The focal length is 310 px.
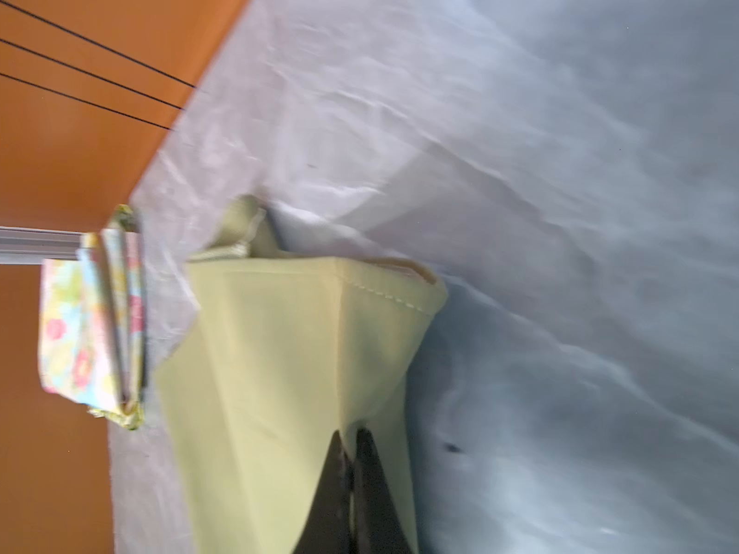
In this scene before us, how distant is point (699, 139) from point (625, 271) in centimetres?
3.4

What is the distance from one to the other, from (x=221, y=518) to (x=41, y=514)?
40.9 cm

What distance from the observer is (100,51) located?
0.255 m

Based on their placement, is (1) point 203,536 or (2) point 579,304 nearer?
(2) point 579,304

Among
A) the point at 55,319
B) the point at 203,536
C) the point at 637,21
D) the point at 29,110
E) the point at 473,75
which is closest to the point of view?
the point at 637,21

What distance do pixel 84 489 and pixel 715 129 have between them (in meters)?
0.712

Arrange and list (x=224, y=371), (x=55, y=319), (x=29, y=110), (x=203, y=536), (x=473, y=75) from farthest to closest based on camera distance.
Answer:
(x=55, y=319) → (x=29, y=110) → (x=203, y=536) → (x=224, y=371) → (x=473, y=75)

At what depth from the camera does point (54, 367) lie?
407mm

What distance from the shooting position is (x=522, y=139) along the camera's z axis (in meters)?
0.107

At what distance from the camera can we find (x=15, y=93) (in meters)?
0.266

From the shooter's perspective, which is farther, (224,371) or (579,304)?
(224,371)

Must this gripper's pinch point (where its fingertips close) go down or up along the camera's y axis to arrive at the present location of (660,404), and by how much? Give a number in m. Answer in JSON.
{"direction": "up", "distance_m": 0.017}

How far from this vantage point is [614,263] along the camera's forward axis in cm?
9.3

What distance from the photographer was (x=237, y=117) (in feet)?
0.729

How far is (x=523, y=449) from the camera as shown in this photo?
0.353 ft

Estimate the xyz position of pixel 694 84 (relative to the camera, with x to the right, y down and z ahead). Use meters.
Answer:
(0.082, -0.045, 0.082)

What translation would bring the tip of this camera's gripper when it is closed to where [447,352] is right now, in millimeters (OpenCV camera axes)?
(35, -22, 27)

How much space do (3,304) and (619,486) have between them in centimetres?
72.8

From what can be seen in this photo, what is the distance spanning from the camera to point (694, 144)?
0.271ft

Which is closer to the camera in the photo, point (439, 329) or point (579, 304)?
point (579, 304)

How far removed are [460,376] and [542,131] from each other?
0.084 metres

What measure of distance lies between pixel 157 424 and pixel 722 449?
0.420 meters

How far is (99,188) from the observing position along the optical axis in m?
0.418

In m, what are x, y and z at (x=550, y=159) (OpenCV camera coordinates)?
(0.057, -0.035, 0.102)

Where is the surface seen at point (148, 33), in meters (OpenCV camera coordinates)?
(-0.192, -0.196, 0.254)

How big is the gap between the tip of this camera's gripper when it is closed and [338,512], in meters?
0.031

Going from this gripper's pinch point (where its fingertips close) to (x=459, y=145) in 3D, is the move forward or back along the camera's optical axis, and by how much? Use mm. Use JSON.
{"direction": "forward", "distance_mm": 24}
